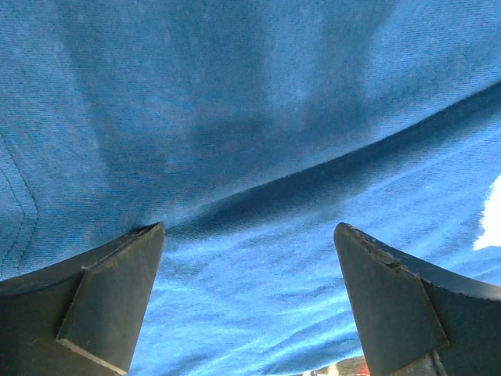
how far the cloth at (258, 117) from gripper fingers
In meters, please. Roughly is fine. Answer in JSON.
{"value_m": 0.06}

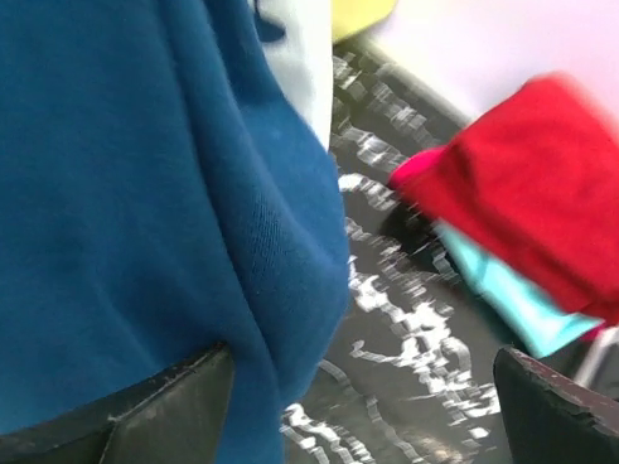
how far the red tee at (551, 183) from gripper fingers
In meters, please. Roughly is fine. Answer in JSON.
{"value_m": 0.35}

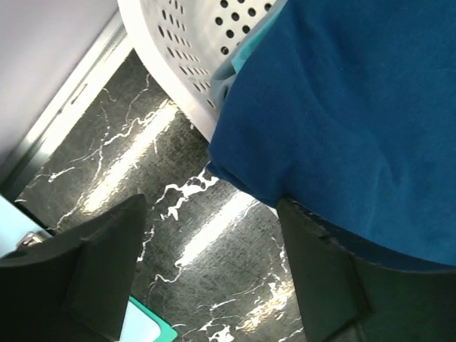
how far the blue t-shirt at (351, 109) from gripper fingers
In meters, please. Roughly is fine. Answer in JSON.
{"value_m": 0.09}

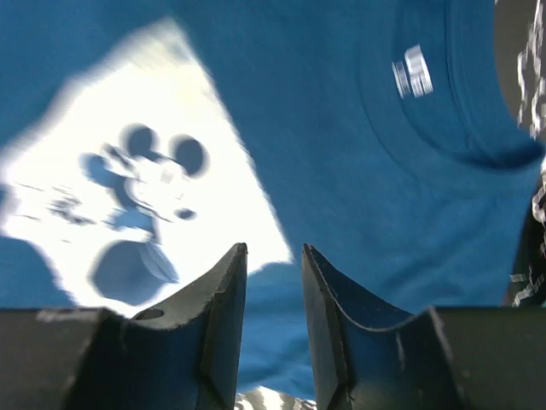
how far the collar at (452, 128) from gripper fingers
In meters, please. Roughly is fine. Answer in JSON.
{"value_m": 0.15}

